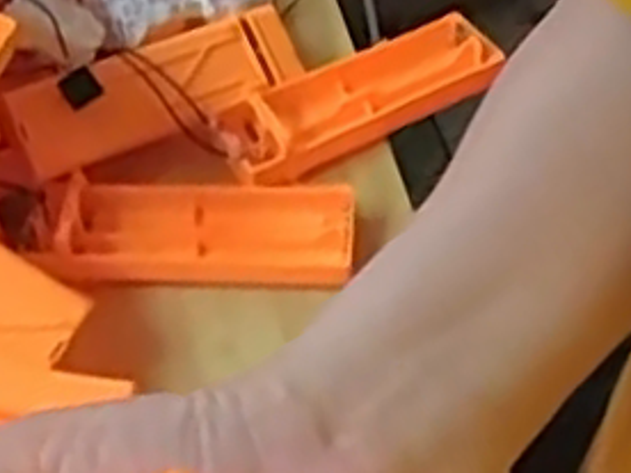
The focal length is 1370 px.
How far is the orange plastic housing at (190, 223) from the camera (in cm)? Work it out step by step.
Opposite edges: (32, 225), (355, 240)
Real size: about 10.7 cm
Apparent size = sqrt((355 - 32)^2 + (240 - 225)^2) = 323 px
Depth = focal length * real size / apparent size = 1370 * 10.7 / 323 = 45.4 cm
